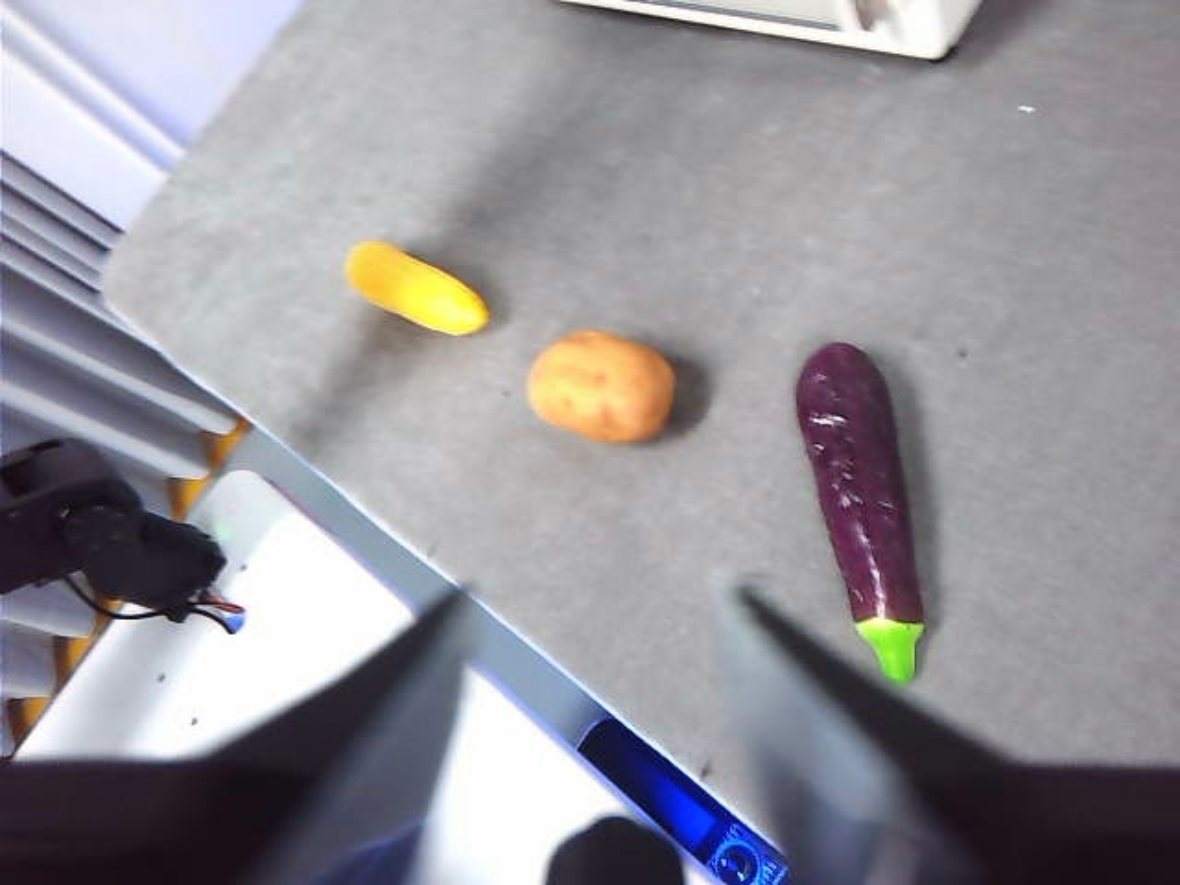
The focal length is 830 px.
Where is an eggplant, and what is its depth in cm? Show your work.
Pixel: (841, 395)
Edges: (828, 344), (911, 676)
Span in pixels = √((911 − 828)² + (676 − 344)²) = 342 px
True span ≈ 16.6 cm
Depth = focal length × true span ÷ span in pixels = 830 × 16.6 ÷ 342 = 40.3 cm
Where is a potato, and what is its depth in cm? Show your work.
Pixel: (600, 386)
Edges: (535, 362), (669, 409)
Span in pixels = √((669 − 535)² + (409 − 362)²) = 142 px
True span ≈ 8.4 cm
Depth = focal length × true span ÷ span in pixels = 830 × 8.4 ÷ 142 = 49.1 cm
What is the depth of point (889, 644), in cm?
37.5
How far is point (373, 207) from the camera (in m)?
0.685
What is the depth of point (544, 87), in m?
0.655
